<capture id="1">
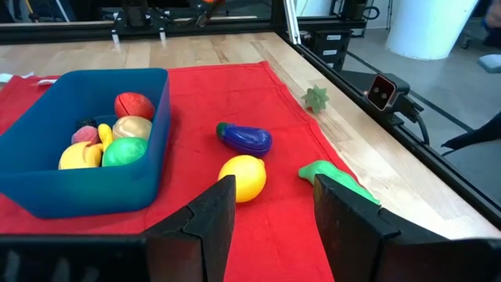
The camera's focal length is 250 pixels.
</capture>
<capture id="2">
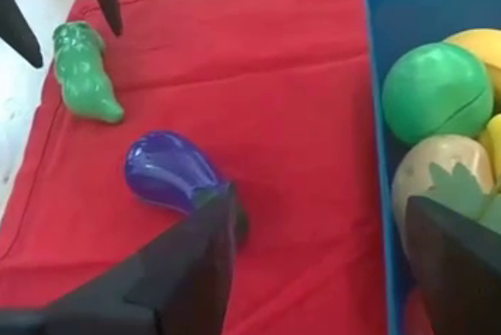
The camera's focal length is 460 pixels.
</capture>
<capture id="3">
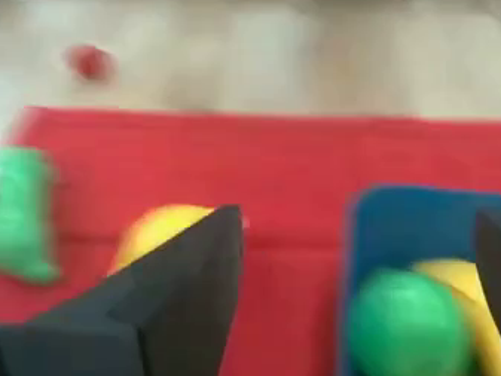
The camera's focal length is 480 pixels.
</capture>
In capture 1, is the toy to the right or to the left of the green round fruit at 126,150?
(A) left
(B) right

(B)

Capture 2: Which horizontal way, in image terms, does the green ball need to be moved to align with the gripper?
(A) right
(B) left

(B)

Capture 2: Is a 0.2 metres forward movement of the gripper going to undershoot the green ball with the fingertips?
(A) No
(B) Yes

(A)

